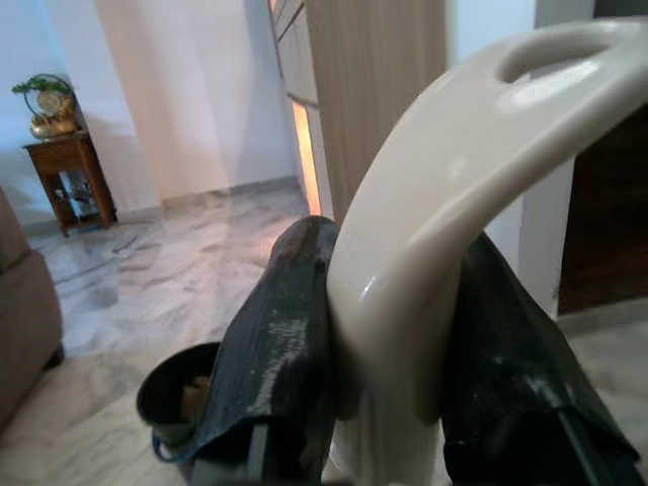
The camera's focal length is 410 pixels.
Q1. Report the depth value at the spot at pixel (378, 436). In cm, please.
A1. Looks like 7.1 centimeters.

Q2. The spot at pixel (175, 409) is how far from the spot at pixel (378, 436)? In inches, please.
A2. Approximately 40.2 inches.

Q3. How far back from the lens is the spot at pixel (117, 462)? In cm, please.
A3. Roughly 100.5 centimeters.

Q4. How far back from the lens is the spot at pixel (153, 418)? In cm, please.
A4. 87.5 centimeters.

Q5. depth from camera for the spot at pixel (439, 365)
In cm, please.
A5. Approximately 6.6 centimeters.

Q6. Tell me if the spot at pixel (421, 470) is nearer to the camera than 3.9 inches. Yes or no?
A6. Yes.

